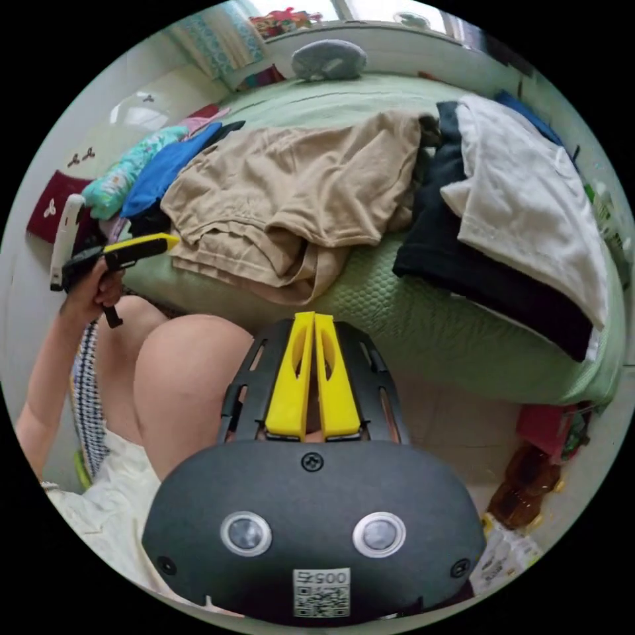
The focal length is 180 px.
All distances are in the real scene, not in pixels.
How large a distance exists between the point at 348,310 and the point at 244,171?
14.17 inches

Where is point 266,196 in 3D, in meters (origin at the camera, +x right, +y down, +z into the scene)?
(-0.086, -0.201, 0.253)

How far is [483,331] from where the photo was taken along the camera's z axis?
154 millimetres

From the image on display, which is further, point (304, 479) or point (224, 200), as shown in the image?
point (224, 200)

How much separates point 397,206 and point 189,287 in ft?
1.171

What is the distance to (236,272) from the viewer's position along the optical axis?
23.6 cm

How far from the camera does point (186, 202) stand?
0.970ft

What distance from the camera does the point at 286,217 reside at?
0.191 metres

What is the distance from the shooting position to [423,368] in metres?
0.202

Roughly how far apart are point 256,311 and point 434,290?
233 millimetres

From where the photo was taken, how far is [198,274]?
0.893 ft

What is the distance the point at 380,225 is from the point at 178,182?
45.2 centimetres

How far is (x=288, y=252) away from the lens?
21.7 cm

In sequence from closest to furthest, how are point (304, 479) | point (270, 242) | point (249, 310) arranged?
point (304, 479), point (270, 242), point (249, 310)

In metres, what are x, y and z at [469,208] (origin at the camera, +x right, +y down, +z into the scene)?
(0.128, -0.096, 0.108)

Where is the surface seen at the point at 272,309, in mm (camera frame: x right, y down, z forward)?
(-65, -16, 250)

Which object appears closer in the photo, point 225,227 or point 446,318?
point 446,318

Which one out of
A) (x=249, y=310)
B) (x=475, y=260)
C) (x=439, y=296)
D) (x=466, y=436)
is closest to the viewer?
(x=475, y=260)

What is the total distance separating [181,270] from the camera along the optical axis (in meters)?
0.291

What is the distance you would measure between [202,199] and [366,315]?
16.01 inches

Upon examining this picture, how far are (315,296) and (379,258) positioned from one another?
0.084 metres

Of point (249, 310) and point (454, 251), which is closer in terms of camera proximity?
point (454, 251)

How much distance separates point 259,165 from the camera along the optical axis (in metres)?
0.281
